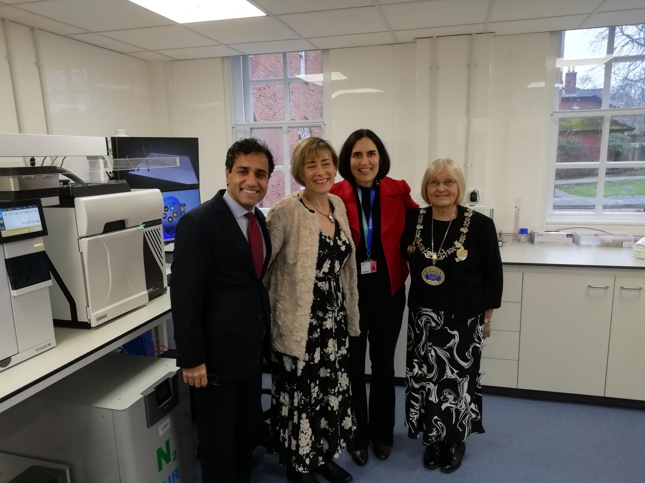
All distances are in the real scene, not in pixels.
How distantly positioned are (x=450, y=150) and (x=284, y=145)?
1.68m

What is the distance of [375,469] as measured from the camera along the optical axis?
2.23 metres

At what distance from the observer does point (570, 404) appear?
110 inches

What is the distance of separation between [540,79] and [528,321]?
75.3 inches

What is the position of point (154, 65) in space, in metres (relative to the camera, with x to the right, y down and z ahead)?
(-1.60, -1.68, 4.12)

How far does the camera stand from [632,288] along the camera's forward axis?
2609mm

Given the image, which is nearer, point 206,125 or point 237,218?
point 237,218

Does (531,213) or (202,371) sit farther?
(531,213)

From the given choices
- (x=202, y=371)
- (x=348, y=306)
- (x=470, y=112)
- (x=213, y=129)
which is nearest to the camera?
(x=202, y=371)

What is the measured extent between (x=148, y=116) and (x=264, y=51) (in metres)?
1.34

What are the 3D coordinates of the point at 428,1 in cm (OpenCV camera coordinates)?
(62, -141, 254)

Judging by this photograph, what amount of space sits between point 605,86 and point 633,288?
69.7 inches

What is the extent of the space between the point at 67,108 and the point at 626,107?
4281mm

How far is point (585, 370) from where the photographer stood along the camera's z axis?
2.74 meters

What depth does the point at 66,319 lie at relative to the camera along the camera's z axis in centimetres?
173

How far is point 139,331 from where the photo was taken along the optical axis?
177 centimetres

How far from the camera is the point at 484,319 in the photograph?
214 centimetres

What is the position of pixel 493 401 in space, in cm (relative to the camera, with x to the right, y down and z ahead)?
(113, 106, 287)

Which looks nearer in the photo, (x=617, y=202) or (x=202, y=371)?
(x=202, y=371)

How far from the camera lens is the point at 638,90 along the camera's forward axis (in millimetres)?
3389

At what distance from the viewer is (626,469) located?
2.19m

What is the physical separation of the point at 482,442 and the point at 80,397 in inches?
80.7

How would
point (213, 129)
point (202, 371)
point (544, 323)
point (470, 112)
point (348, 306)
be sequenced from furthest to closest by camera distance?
point (213, 129)
point (470, 112)
point (544, 323)
point (348, 306)
point (202, 371)
